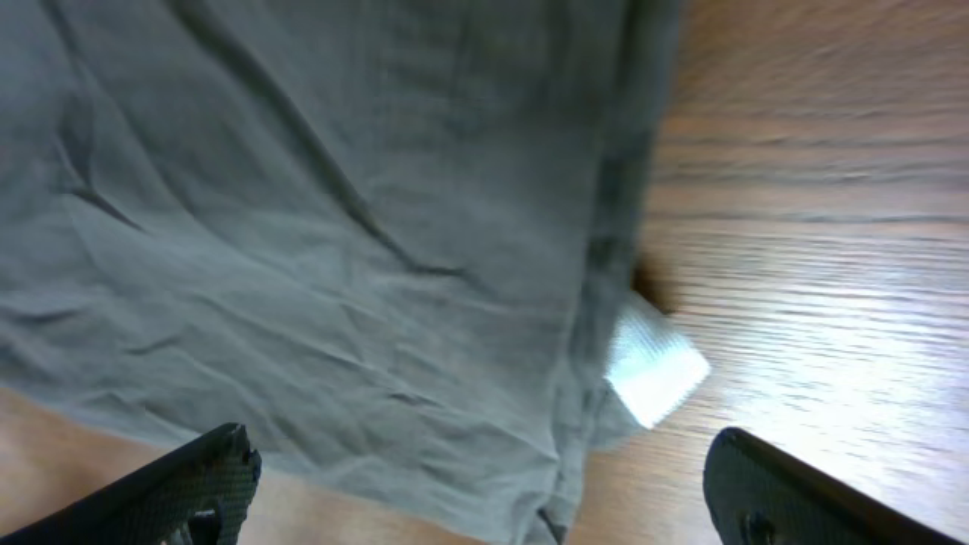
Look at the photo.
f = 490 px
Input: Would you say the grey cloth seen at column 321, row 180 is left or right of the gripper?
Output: Looks like left.
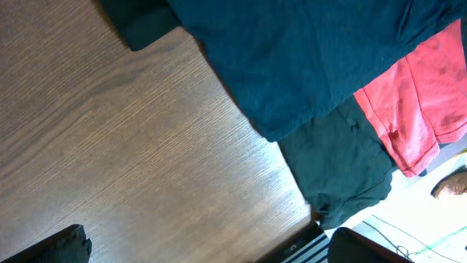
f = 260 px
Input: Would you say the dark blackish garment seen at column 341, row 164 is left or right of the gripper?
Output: Looks like right.
